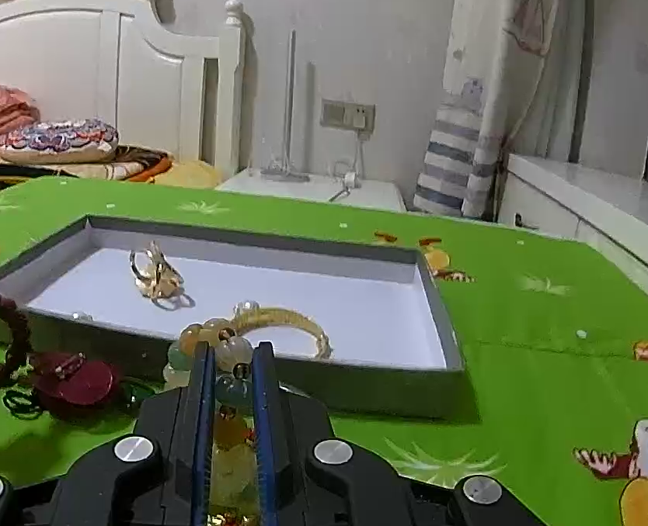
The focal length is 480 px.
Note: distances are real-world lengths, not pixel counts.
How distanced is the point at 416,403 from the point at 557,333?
0.17 m

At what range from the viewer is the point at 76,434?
0.635ft

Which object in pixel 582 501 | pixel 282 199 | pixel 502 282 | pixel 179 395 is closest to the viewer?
pixel 179 395

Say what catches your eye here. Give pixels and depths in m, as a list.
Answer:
- grey tray (430, 349): 0.299 m

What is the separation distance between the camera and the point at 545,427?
0.24m

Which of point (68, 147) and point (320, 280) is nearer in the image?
point (320, 280)

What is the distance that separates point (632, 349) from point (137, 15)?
1631 mm

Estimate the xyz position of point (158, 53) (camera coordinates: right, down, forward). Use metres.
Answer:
(-0.530, -0.704, 1.421)

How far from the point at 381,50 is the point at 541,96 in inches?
24.93

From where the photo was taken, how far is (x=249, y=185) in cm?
135.5

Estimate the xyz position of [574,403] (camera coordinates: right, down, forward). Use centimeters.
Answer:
(15.9, 8.6, 26.1)

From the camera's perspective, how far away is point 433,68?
1.42m

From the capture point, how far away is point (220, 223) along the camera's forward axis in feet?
1.65

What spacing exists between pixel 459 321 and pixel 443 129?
3.218 feet

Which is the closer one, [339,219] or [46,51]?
[339,219]

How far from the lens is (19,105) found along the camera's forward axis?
141.7 centimetres

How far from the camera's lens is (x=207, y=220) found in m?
0.51

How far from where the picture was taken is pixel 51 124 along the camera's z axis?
1.26 m
